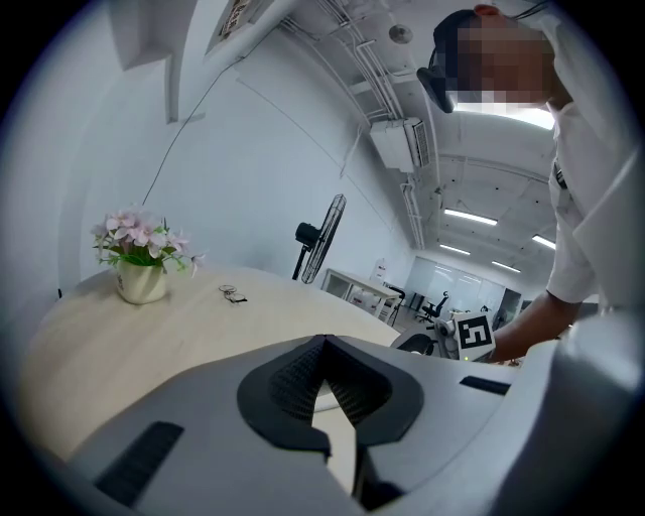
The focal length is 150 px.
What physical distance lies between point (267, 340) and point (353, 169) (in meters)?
2.48

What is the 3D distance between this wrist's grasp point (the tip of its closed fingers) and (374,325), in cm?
59.0

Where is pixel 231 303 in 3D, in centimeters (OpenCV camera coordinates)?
(-25.2, 12.6, 37.6)

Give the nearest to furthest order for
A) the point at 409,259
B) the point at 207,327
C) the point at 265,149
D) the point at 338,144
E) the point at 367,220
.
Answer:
the point at 207,327 → the point at 265,149 → the point at 338,144 → the point at 367,220 → the point at 409,259

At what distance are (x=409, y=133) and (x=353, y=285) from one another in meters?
2.87

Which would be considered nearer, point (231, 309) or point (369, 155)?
point (231, 309)

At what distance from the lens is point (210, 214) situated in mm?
1063

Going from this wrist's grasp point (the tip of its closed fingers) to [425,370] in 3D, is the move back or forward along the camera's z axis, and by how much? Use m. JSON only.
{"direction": "back", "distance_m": 0.054}

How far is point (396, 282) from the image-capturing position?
576.7 centimetres

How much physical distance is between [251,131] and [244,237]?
98.0 cm

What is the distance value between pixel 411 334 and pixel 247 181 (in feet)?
4.98

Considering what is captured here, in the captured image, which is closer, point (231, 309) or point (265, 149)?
point (231, 309)

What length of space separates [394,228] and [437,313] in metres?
3.26

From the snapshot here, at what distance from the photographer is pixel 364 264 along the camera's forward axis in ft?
11.02

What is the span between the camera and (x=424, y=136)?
1.57 meters

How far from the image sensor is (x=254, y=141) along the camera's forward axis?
3.603 ft

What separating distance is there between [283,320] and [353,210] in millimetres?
2349

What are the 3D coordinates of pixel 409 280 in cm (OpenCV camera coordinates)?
(355.1, 90.3, 564.6)

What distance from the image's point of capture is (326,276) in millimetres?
2432

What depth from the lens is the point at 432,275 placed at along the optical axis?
204.22 inches

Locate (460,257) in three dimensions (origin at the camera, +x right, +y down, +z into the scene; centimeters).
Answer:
(531.3, -3.9, 468.2)

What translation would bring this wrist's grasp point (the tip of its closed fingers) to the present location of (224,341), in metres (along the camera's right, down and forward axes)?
(-0.194, 0.104, 0.129)

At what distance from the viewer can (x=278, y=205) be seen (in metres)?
1.50

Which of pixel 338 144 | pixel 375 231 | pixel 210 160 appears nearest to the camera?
pixel 210 160

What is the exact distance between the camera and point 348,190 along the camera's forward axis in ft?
7.24

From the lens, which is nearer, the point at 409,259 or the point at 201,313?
the point at 201,313

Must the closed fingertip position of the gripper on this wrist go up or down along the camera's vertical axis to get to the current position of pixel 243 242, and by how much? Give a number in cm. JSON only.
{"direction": "up", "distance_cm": 20.8}
